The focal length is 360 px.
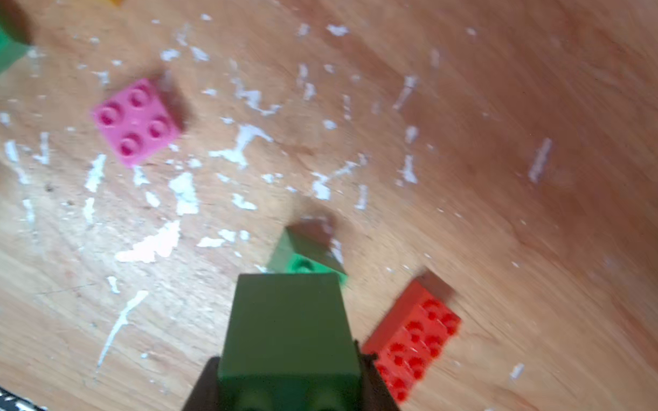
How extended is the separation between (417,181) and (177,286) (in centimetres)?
15.5

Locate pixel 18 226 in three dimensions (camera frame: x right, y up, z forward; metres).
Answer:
(-0.167, -0.011, 0.179)

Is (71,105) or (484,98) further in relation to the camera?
(484,98)

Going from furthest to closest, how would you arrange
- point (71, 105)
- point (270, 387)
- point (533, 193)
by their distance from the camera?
point (533, 193) → point (71, 105) → point (270, 387)

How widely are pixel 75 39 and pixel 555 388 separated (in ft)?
1.23

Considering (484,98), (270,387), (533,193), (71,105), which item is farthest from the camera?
(533,193)

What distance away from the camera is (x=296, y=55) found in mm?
195

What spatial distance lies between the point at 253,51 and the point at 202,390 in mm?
159

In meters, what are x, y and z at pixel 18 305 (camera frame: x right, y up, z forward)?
(-0.172, -0.052, 0.189)

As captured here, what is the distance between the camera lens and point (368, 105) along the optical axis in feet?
0.69

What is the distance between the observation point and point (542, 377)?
0.29 meters

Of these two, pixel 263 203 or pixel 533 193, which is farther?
pixel 533 193

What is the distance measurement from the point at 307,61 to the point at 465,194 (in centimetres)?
12.6

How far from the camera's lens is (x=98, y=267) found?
0.19 m

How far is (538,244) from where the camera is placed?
0.856 feet

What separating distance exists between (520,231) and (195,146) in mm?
213

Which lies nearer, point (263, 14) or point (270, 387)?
point (270, 387)

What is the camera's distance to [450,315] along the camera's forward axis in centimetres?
23.1

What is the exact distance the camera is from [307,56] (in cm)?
19.6

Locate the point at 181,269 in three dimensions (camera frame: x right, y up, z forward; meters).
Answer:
(-0.086, -0.034, 0.206)

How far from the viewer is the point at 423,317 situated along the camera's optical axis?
0.23 metres

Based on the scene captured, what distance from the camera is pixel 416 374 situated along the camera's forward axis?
0.23 meters

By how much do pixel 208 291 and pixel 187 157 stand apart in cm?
7.5
